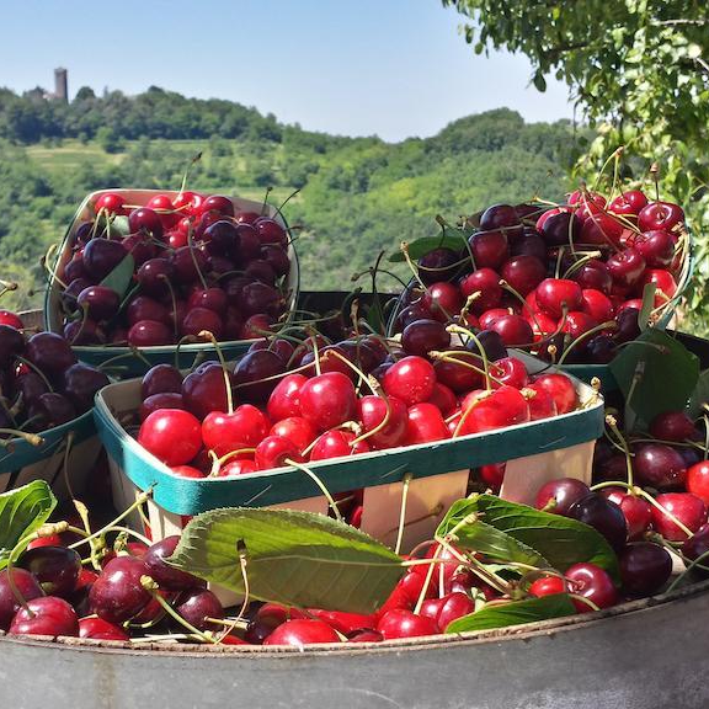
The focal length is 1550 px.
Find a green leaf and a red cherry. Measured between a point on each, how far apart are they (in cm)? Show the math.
Green leaf: pixel (291, 558), depth ≈ 56.0 cm
Red cherry: pixel (302, 634), depth ≈ 55.8 cm
Gap in the image plane ≈ 2.7 cm
Depth gap = 56.0 - 55.8 = 0.2 cm
Straight-line distance = √(gap in the image plane² + depth gap²) = √(2.7² + 0.2²) = 2.7 cm
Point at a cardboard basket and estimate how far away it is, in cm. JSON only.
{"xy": [356, 472], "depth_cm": 61.9}
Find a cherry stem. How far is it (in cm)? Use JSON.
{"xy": [708, 555], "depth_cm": 63.0}
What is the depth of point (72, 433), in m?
0.720
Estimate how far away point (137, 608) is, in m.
0.581
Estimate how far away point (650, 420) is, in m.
0.780
